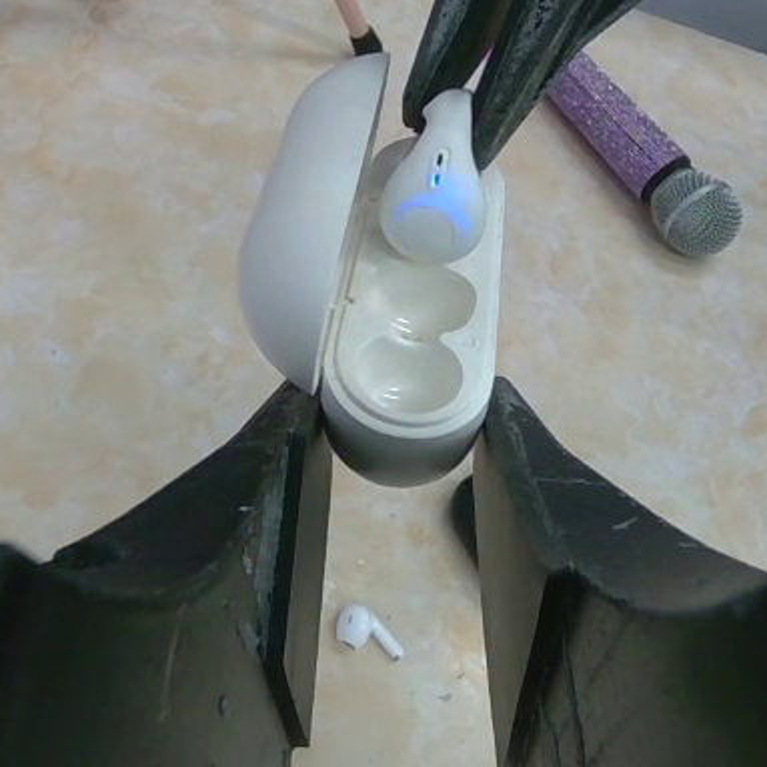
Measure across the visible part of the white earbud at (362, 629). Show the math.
Physical span ~ 3.0 cm
Edges: (338, 617), (401, 649)
Span in pixels = sqrt((401 - 338)**2 + (649 - 617)**2) = 71 px
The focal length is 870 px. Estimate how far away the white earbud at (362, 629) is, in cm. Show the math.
Distance = focal length * physical span / span in pixels = 870 * 3.0 / 71 = 36.8 cm
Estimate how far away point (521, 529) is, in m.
0.083
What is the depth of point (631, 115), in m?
0.578
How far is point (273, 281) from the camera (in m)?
0.112
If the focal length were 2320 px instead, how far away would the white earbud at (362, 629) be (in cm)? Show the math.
Distance = focal length * physical span / span in pixels = 2320 * 3.0 / 71 = 98.0 cm
